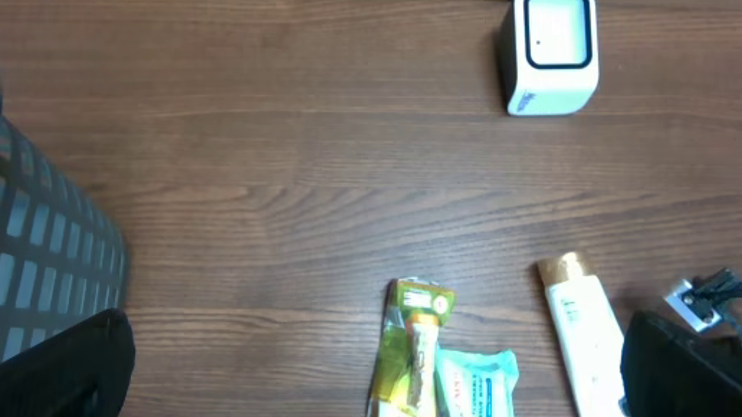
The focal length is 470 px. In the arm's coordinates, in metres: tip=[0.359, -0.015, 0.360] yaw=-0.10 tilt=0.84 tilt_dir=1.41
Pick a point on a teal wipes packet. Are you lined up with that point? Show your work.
Teal wipes packet: at (475, 377)
Going straight down, the gripper lands at: (339, 353)
Offset right in the image ≈ 0.120 m
Offset up in the image ≈ -0.019 m
Image right, in the arm's axes = (cos(yaw), sin(yaw)) = (cos(-0.10), sin(-0.10)) = (0.995, -0.100)
Image up, in the arm's axes = (-sin(yaw), cos(yaw)) = (0.100, 0.995)
Move = offset right × image right + offset up × image up = 0.120 × (0.995, -0.100) + (-0.019) × (0.100, 0.995) = (0.117, -0.031) m
Target = tip + move = (0.359, -0.015) + (0.117, -0.031) = (0.476, -0.046) m
Length of the move = √(0.117² + (-0.031)²) = 0.121 m
Lined up (within 0.02 m)? 0.121 ≥ 0.02, so no
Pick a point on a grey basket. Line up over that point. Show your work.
Grey basket: at (17, 258)
Going straight down, the gripper lands at: (339, 353)
Offset right in the image ≈ -0.183 m
Offset up in the image ≈ 0.045 m
Image right, in the arm's axes = (cos(yaw), sin(yaw)) = (cos(-0.10), sin(-0.10)) = (0.995, -0.100)
Image up, in the arm's axes = (-sin(yaw), cos(yaw)) = (0.100, 0.995)
Move = offset right × image right + offset up × image up = -0.183 × (0.995, -0.100) + 0.045 × (0.100, 0.995) = (-0.178, 0.063) m
Target = tip + move = (0.359, -0.015) + (-0.178, 0.063) = (0.181, 0.048) m
Length of the move = √((-0.178)² + 0.063²) = 0.189 m
Already lined up (within 0.02 m)? 0.189 ≥ 0.02, so no
